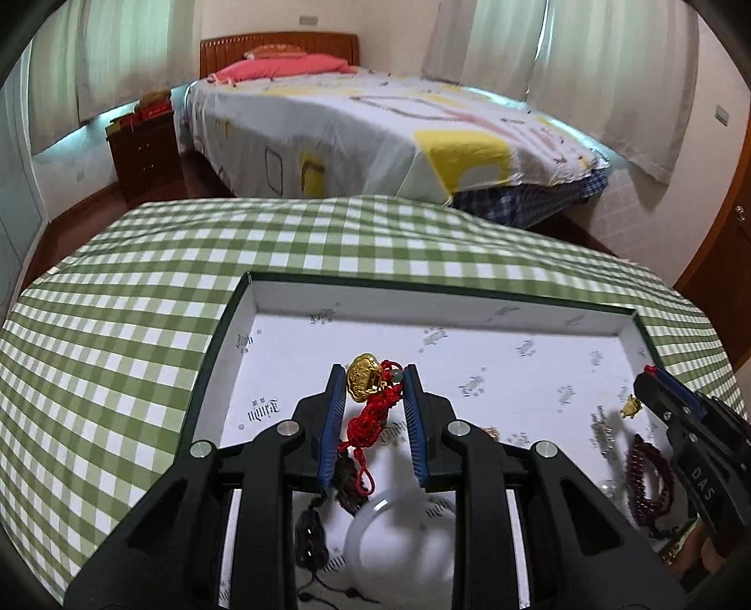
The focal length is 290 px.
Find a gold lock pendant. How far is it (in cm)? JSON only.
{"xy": [364, 383], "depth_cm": 12.2}
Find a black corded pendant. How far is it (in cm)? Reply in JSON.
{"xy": [309, 530], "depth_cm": 9.6}
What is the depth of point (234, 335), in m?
0.15
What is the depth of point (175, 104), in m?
1.24
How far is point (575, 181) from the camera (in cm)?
78.5
